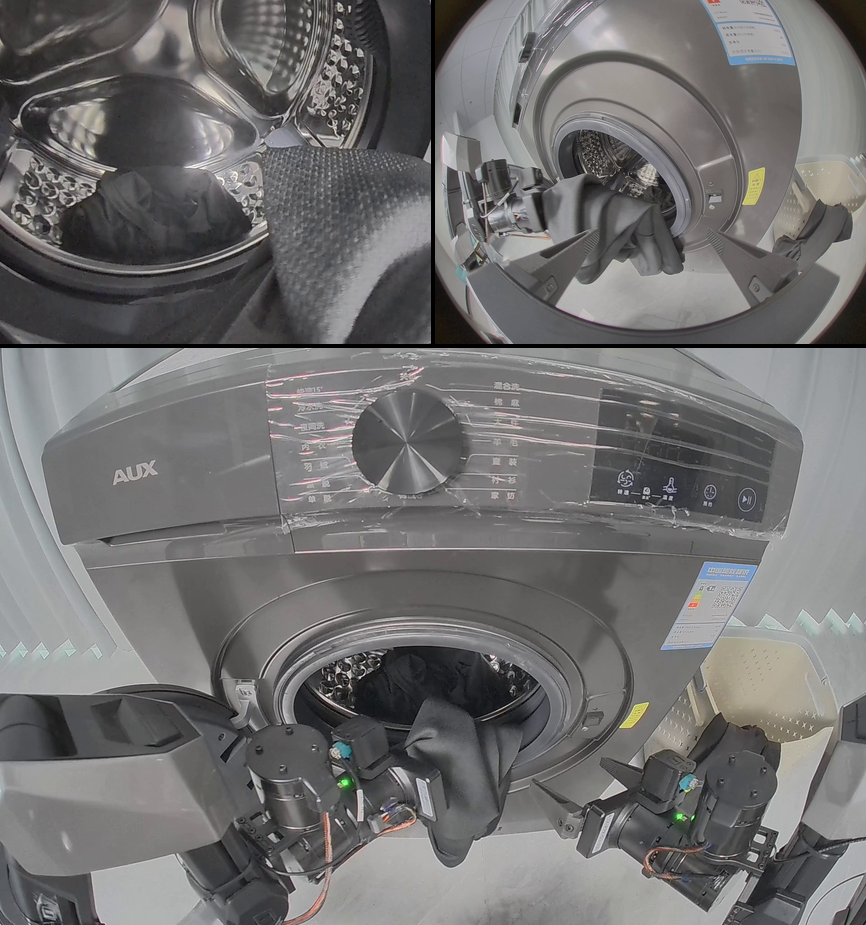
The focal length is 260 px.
Measured from the camera, the steel drum seen at x=170, y=11 is 29.4 cm away.
The estimated depth of the surface at x=303, y=80 from the camera is 41.7 cm.
Of the surface at x=167, y=183 and the surface at x=191, y=221, the more distant from the viewpoint is the surface at x=167, y=183.
